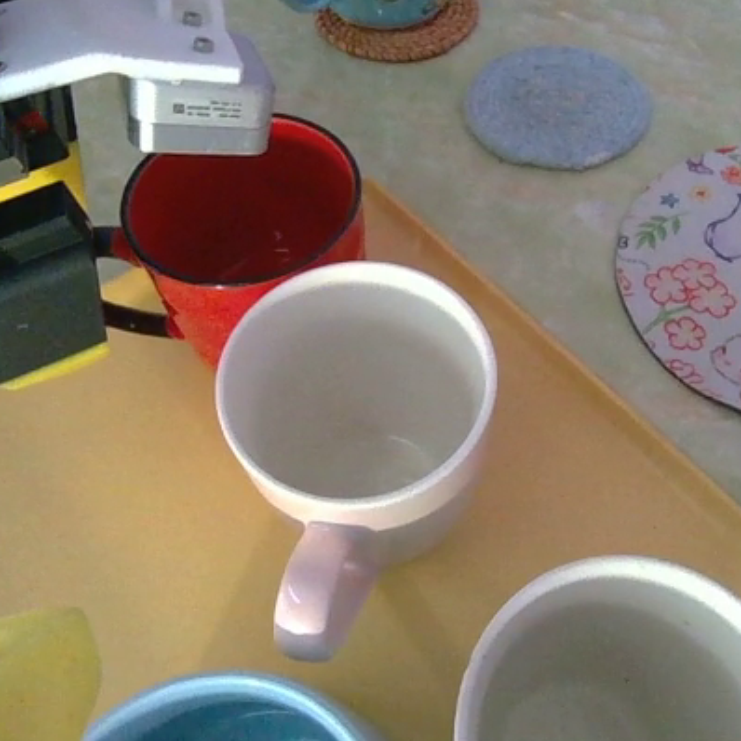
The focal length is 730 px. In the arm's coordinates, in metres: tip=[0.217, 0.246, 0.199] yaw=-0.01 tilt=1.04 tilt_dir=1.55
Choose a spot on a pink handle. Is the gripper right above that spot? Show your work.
Pink handle: pixel (328, 591)
Spot straight below the gripper: (453, 726)
Offset right in the image: about -0.031 m
Offset up in the image: about 0.035 m
Image right, in the arm's axes = (cos(yaw), sin(yaw)) = (cos(-0.01), sin(-0.01)) = (1.000, -0.010)
Image up, in the arm's axes = (-sin(yaw), cos(yaw)) = (0.010, 1.000)
Move = offset right * image right + offset up * image up = -0.031 * (1.000, -0.010) + 0.035 * (0.010, 1.000) = (-0.031, 0.035) m
Target = tip + move = (0.217, 0.246) + (-0.031, 0.035) = (0.186, 0.281) m
Length of the move = sqrt((-0.031)^2 + 0.035^2) = 0.047 m
Lined up (within 0.02 m)? 0.047 >= 0.02, so no
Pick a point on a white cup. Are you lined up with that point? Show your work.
White cup: pixel (643, 706)
Spot straight below the gripper: (453, 726)
Offset right in the image: about 0.064 m
Offset up in the image: about 0.016 m
Image right, in the arm's axes = (cos(yaw), sin(yaw)) = (cos(-0.01), sin(-0.01)) = (1.000, -0.010)
Image up, in the arm's axes = (-sin(yaw), cos(yaw)) = (0.010, 1.000)
Move = offset right * image right + offset up * image up = 0.064 * (1.000, -0.010) + 0.016 * (0.010, 1.000) = (0.064, 0.015) m
Target = tip + move = (0.217, 0.246) + (0.064, 0.015) = (0.281, 0.261) m
Length of the move = sqrt(0.064^2 + 0.015^2) = 0.066 m
Lined up (within 0.02 m)? 0.066 >= 0.02, so no
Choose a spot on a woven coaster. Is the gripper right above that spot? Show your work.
Woven coaster: pixel (403, 38)
Spot straight below the gripper: (453, 726)
Offset right in the image: about -0.022 m
Offset up in the image: about 0.401 m
Image right, in the arm's axes = (cos(yaw), sin(yaw)) = (cos(-0.01), sin(-0.01)) = (1.000, -0.010)
Image up, in the arm's axes = (-sin(yaw), cos(yaw)) = (0.010, 1.000)
Move = offset right * image right + offset up * image up = -0.022 * (1.000, -0.010) + 0.401 * (0.010, 1.000) = (-0.018, 0.401) m
Target = tip + move = (0.217, 0.246) + (-0.018, 0.401) = (0.199, 0.647) m
Length of the move = sqrt((-0.018)^2 + 0.401^2) = 0.401 m
Lined up (within 0.02 m)? 0.401 >= 0.02, so no
